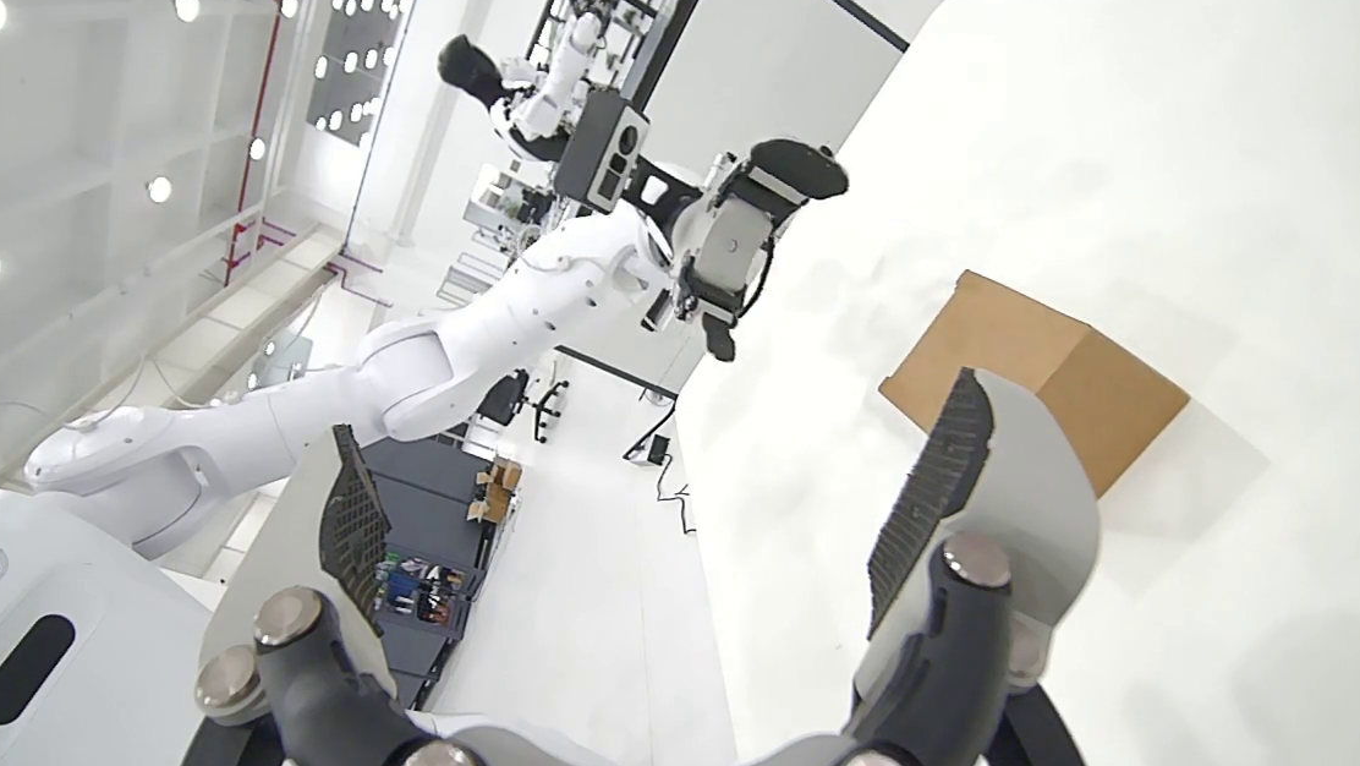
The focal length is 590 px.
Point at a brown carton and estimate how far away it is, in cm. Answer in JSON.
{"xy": [1109, 403], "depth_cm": 25.1}
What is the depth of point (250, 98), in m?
5.241
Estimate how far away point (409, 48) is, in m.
5.386
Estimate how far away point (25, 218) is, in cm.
385.1
